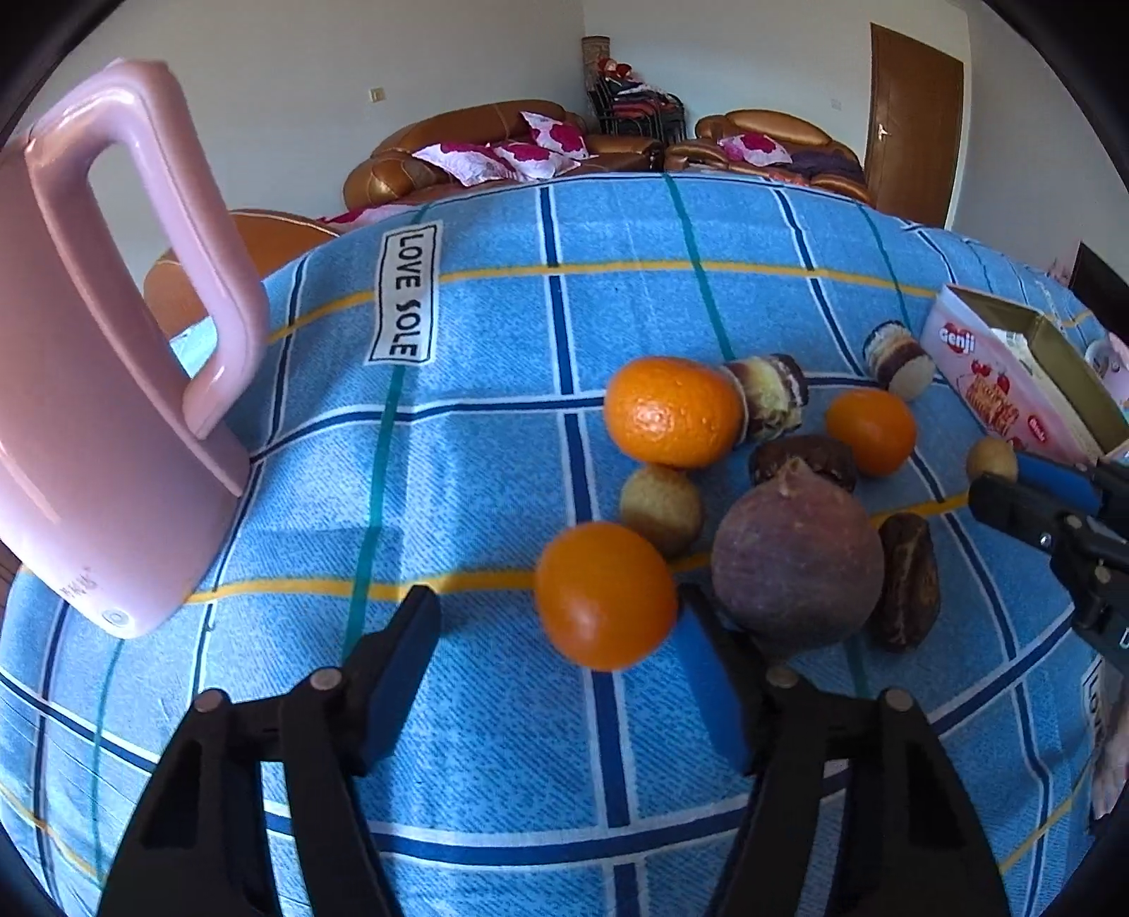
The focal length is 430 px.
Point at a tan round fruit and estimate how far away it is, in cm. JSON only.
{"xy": [660, 508], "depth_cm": 12.3}
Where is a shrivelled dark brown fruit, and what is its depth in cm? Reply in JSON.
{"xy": [906, 578], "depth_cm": 8.8}
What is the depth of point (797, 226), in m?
0.208
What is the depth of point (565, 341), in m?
0.194
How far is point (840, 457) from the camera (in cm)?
11.1
